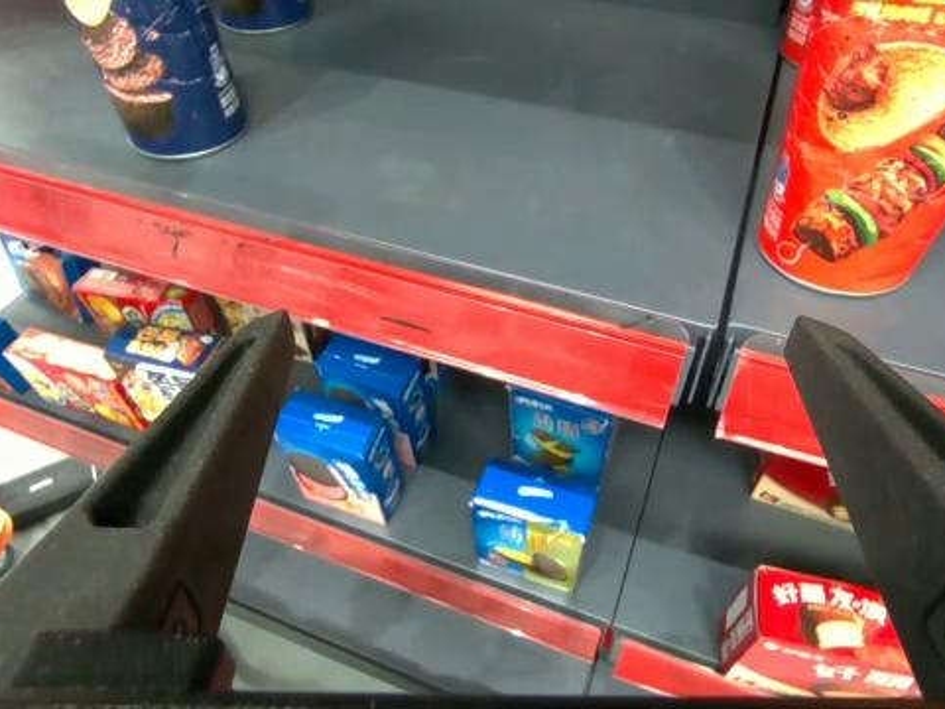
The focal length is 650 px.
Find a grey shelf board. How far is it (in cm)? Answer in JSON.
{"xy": [499, 144], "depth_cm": 36.3}
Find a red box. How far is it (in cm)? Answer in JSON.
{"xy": [810, 643], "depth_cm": 46.7}
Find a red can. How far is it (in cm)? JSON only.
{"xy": [924, 69], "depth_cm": 20.5}
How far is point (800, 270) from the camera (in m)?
0.28
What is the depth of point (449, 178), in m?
0.35
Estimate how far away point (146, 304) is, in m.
0.69
